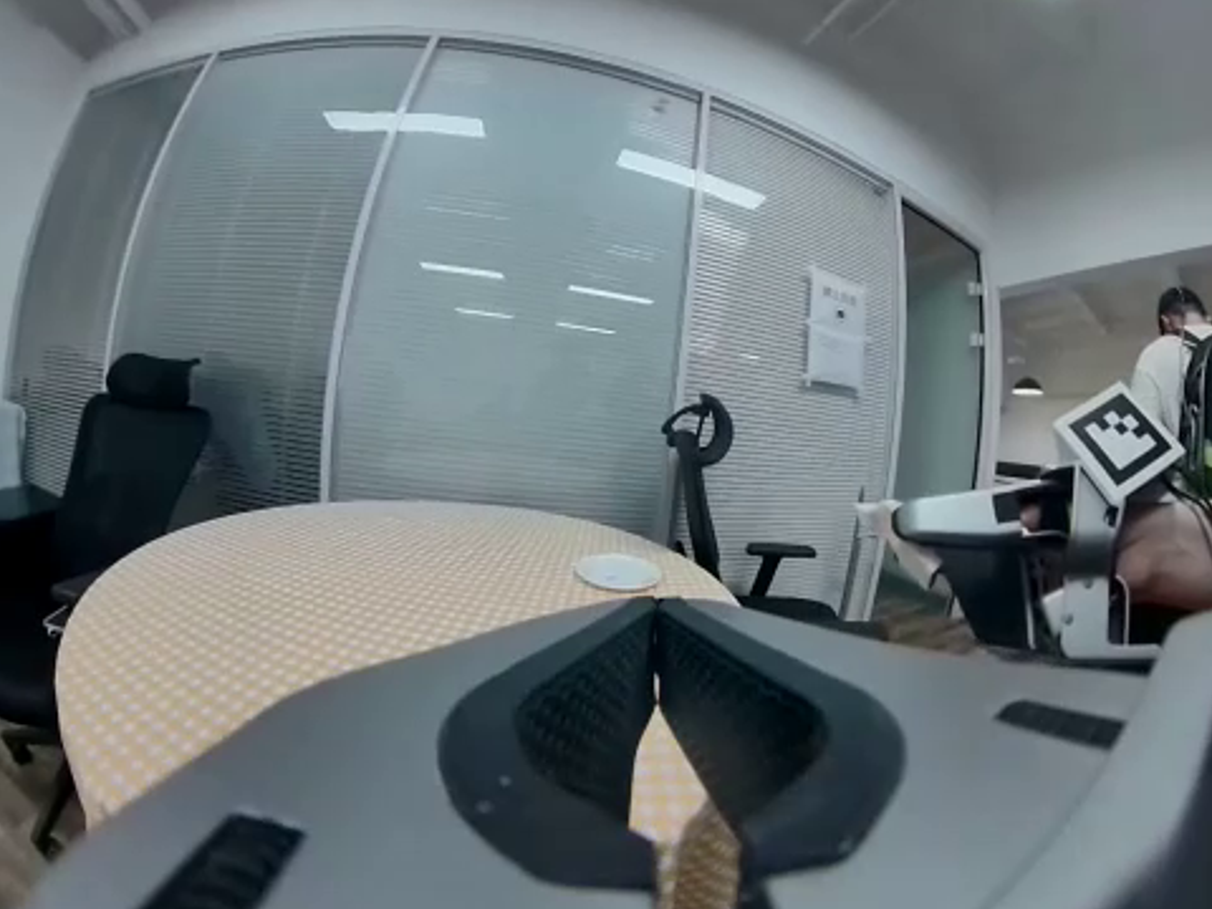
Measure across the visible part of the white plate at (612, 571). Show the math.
True span ≈ 15.4 cm
Edge pixels: (574, 571), (660, 571)
Span in the image = 660 - 574 = 86 px
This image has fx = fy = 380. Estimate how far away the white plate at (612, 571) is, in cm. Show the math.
Distance = focal length · true span / span in the image = 380 · 15.4 / 86 = 68.0 cm
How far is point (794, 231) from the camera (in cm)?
139.6
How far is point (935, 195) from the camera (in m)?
1.691
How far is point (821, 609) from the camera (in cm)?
112.5
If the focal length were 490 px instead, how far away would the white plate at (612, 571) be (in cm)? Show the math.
Distance = focal length · true span / span in the image = 490 · 15.4 / 86 = 87.7 cm
